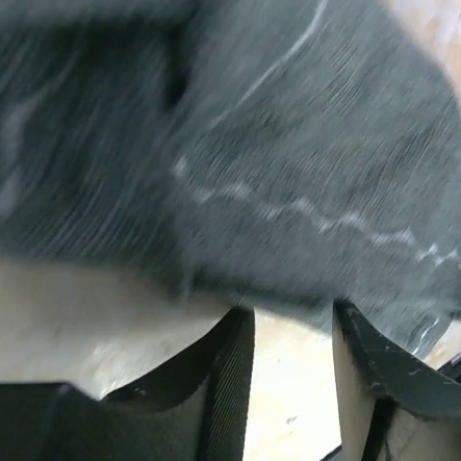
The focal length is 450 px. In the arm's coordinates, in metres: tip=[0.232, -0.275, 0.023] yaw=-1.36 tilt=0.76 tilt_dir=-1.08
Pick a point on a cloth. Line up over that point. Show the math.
Cloth: pixel (219, 145)
Spot straight below the gripper: (290, 306)
Error right in the picture: about -0.020 m
Error up in the picture: about 0.064 m
Picture right, in the arm's axes = (cos(yaw), sin(yaw)) = (cos(-1.36), sin(-1.36)) = (0.209, -0.978)
Picture up, in the arm's axes = (-sin(yaw), cos(yaw)) = (0.978, 0.209)
Move = error right * picture right + error up * picture up = -0.020 * (0.209, -0.978) + 0.064 * (0.978, 0.209) = (0.058, 0.033) m
Goal = tip + move = (0.232, -0.275) + (0.058, 0.033) = (0.290, -0.242) m
Length of the move = sqrt(0.058^2 + 0.033^2) = 0.067 m
Lined up to begin with (within 0.02 m)? 0.067 >= 0.02, so no
